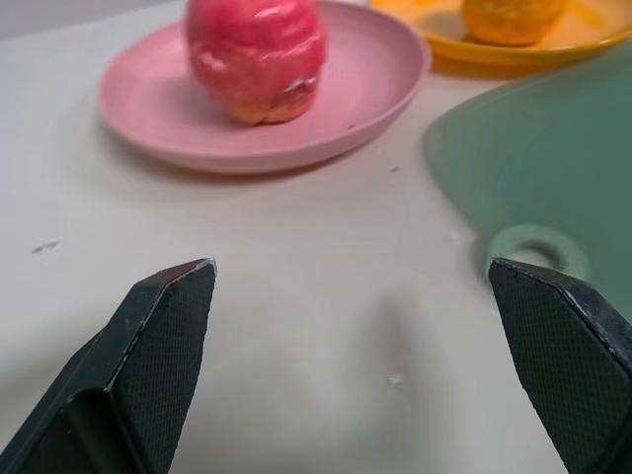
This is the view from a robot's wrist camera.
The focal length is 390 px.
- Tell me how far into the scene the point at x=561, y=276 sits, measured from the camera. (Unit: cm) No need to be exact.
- It's about 8 cm away.
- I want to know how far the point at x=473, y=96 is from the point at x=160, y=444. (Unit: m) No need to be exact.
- The distance is about 0.24 m.
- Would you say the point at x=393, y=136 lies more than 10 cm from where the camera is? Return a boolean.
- true
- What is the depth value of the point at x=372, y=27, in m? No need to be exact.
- About 0.27 m from the camera.
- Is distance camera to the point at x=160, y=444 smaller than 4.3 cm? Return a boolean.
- false
